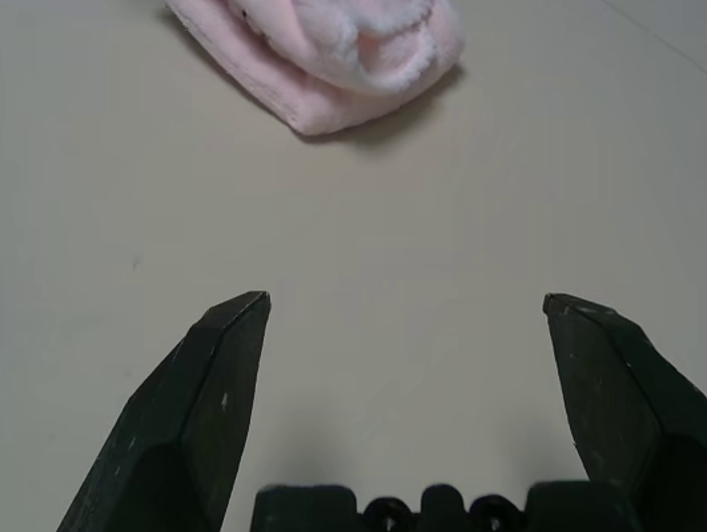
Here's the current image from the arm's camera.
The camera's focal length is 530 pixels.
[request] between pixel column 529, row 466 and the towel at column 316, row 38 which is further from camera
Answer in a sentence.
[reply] Of pixel column 529, row 466 and the towel at column 316, row 38, the camera is farther from the towel at column 316, row 38.
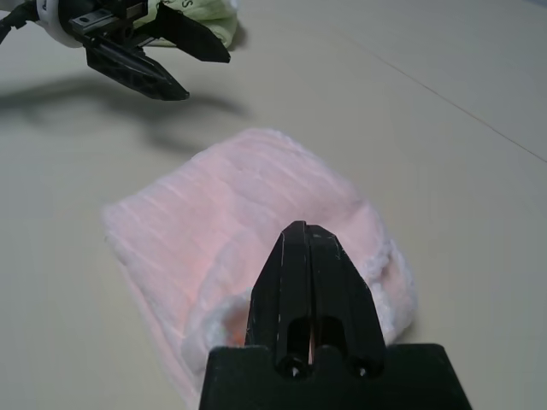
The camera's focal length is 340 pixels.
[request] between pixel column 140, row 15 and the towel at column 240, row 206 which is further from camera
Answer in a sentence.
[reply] Of pixel column 140, row 15 and the towel at column 240, row 206, the camera is farther from pixel column 140, row 15.
